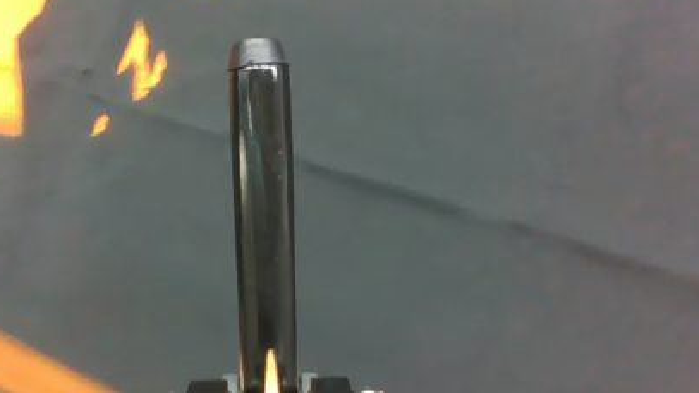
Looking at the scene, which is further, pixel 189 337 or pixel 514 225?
pixel 514 225

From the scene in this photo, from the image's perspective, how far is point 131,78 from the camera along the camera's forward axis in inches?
13.20

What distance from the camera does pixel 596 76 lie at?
379 mm

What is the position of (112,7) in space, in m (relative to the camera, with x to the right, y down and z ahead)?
(-0.104, -0.083, 0.333)

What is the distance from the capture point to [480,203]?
0.369 m

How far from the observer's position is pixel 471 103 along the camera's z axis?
367mm

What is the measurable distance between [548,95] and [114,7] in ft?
0.671

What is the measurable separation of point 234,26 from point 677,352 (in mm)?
260

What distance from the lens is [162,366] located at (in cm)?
34.0

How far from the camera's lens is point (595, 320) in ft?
1.248

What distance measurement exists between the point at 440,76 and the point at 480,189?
0.184 ft

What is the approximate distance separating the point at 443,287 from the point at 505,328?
3.5cm

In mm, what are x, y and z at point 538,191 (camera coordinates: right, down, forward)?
(88, -3, 374)

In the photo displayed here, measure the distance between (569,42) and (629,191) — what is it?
77 millimetres

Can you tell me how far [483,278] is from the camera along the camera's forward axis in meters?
0.369

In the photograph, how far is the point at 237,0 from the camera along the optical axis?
345mm

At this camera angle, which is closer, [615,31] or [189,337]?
[189,337]

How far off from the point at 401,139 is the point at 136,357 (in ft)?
0.507

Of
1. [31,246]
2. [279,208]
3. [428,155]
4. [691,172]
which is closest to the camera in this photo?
[279,208]

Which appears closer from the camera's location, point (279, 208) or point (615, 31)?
point (279, 208)

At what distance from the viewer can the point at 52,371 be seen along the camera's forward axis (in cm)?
32.1

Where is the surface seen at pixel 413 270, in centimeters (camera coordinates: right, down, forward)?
(2.9, 3.4, 36.3)

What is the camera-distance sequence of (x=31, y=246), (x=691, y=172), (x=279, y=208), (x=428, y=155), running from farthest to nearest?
(x=691, y=172) > (x=428, y=155) > (x=31, y=246) > (x=279, y=208)
